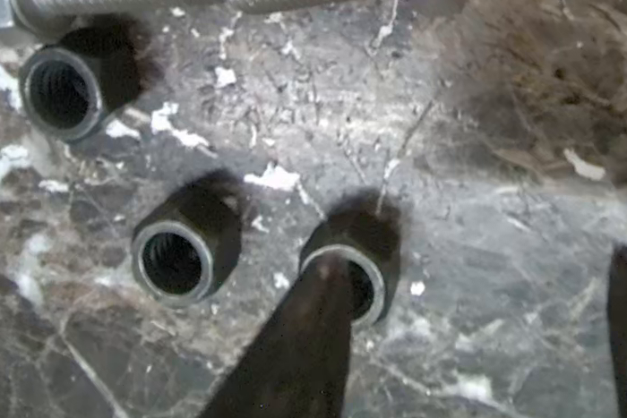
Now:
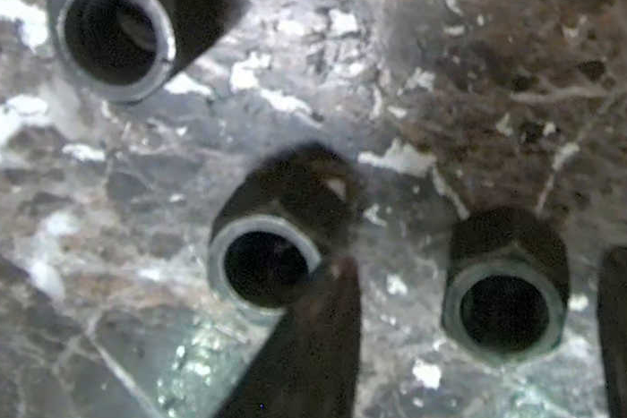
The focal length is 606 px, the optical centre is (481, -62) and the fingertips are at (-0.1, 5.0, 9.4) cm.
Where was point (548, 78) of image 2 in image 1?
[372, 108]
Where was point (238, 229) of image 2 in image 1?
[150, 232]
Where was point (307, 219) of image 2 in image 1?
[199, 223]
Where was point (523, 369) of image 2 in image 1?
[382, 348]
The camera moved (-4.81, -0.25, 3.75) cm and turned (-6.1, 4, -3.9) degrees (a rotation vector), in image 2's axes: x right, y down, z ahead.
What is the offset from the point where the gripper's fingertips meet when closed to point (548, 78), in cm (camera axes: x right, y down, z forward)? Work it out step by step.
In image 1: (372, 108)
Lens distortion: small
Without the rotation = (372, 108) rotated by (6.1, -4, 3.9) degrees = (322, 33)
Parallax in x = 322 - 548 = -226 px
Pixels from centre = 322 - 481 = -159 px
Depth = (focal length * move right - pixels from centre * move ahead) / parallax = (606 * (-4.81) - (-159) * 3.75) / (-226) = (-2914.86 - (-596.25)) / (-226) = -2318.61 / (-226) = 10.3 cm
Right of the camera ~ 1.1 cm
Down from the camera ~ 2.2 cm
From the fingertips = (right, down, depth) - fingertips = (1.1, 2.2, 10.3) - (-0.1, 5.0, 9.4) = (1.2, -2.8, 0.9) cm
Is that point where the fingertips would close? no
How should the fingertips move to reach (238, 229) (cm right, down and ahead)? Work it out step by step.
In image 1: (150, 232)
Lens distortion: small
Without the rotation = (150, 232) rotated by (6.1, -4, 3.9) degrees = (91, 142)
Parallax in x = 91 - 238 = -147 px
Pixels from centre = 91 - 481 = -390 px
Depth = (focal length * move right - pixels from centre * move ahead) / parallax = (606 * (-4.81) - (-390) * 3.75) / (-147) = (-2914.86 - (-1462.5)) / (-147) = -1452.36 / (-147) = 9.9 cm
Right of the camera ~ -4.0 cm
Down from the camera ~ 4.4 cm
From the fingertips = (right, down, depth) - fingertips = (-4.0, 4.4, 9.9) - (-0.1, 5.0, 9.4) = (-3.9, -0.6, 0.5) cm
Is that point where the fingertips would close? maybe
